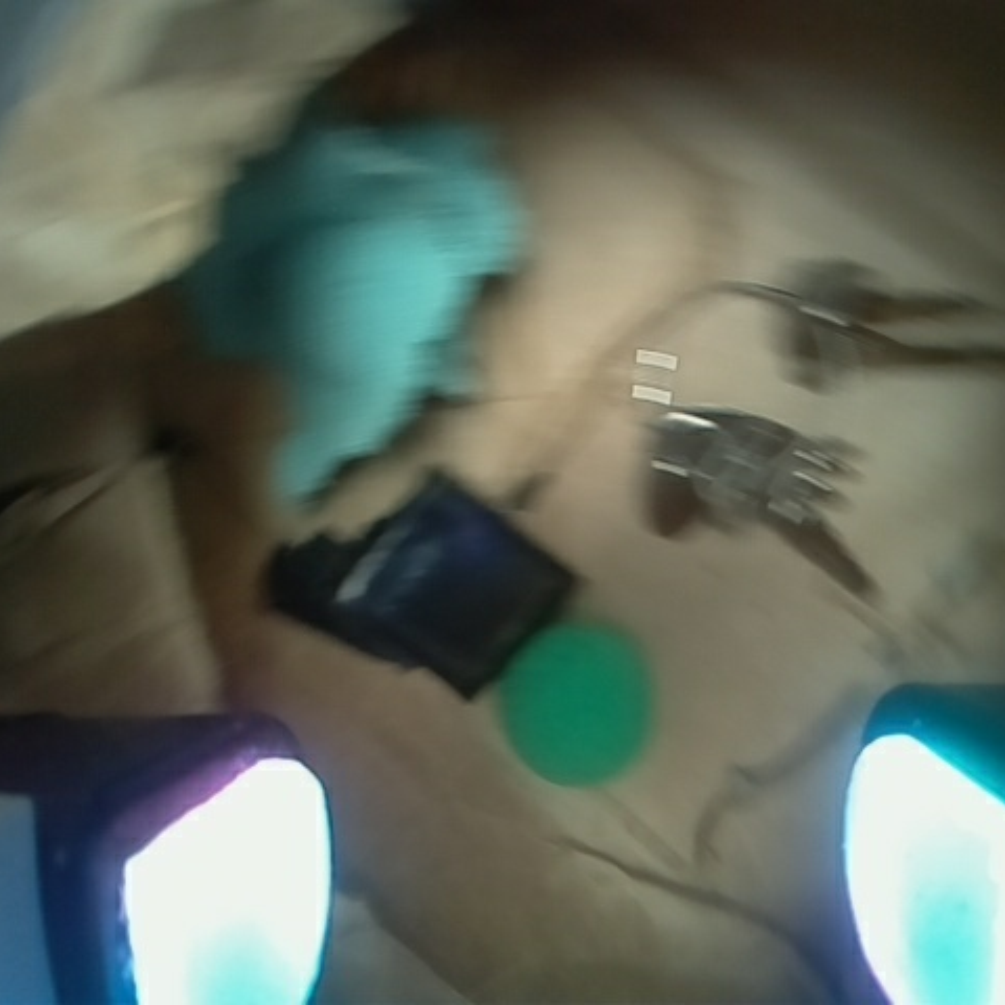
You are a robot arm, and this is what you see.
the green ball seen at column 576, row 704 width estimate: 41 mm
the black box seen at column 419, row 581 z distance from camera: 167 mm
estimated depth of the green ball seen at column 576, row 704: 172 mm
